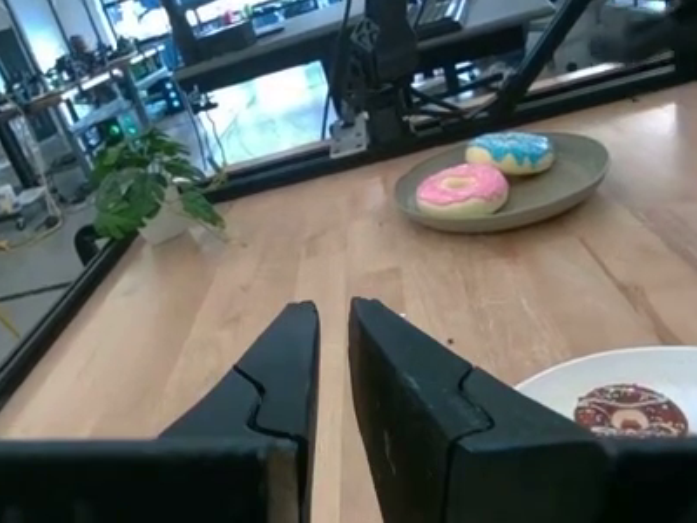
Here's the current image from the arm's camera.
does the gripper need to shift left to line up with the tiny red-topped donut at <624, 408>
no

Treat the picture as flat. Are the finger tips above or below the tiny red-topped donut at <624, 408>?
above

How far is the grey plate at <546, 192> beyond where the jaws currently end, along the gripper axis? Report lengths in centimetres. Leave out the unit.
35.8

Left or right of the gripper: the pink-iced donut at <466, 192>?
right

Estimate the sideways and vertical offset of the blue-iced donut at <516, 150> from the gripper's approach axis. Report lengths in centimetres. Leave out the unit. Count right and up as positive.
20.4, -6.2

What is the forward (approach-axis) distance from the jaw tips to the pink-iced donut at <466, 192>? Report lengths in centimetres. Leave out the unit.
35.9

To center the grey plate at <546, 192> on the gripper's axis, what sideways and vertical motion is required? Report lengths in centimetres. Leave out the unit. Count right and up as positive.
21.8, -9.0

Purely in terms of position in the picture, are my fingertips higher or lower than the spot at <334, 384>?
higher

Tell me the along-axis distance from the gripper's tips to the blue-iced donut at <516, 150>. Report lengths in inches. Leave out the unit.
15.6

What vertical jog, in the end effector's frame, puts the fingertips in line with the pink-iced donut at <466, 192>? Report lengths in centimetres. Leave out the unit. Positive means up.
-9.0

